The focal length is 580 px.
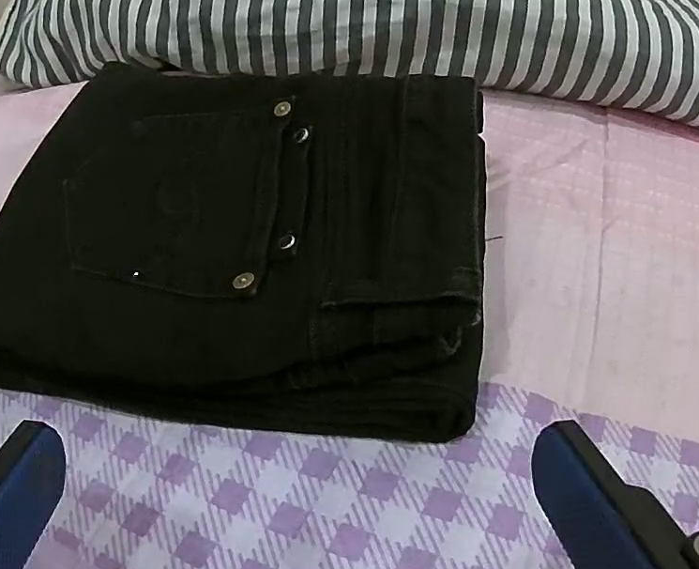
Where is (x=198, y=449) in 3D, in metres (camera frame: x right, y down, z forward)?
(-0.056, 0.063, 0.207)

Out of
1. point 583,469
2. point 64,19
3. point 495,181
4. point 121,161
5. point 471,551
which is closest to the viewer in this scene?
point 583,469

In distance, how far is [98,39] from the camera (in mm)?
383

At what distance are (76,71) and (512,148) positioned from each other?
34.1cm

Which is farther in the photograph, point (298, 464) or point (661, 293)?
point (661, 293)

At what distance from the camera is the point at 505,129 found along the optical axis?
354mm

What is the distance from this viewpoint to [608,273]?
26.6cm

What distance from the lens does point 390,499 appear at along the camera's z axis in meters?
0.192

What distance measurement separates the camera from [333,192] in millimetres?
244

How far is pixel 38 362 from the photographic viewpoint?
0.708ft

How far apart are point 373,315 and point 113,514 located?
12.0cm

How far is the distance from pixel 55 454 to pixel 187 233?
0.522 ft

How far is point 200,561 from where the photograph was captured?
0.176m

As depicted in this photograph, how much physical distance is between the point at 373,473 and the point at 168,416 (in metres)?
0.083

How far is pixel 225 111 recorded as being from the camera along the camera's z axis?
29.4cm

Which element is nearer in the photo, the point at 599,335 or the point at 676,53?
the point at 599,335

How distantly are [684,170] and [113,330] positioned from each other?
343mm

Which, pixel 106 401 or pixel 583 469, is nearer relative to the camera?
pixel 583 469

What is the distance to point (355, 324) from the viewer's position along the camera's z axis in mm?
208

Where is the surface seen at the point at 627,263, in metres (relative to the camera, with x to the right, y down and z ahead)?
(0.142, -0.010, 0.271)

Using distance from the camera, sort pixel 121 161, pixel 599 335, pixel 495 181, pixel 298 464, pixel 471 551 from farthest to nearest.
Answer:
1. pixel 495 181
2. pixel 121 161
3. pixel 599 335
4. pixel 298 464
5. pixel 471 551

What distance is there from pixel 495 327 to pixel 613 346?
0.055 m

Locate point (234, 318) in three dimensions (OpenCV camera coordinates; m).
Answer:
(-0.044, 0.013, 0.219)
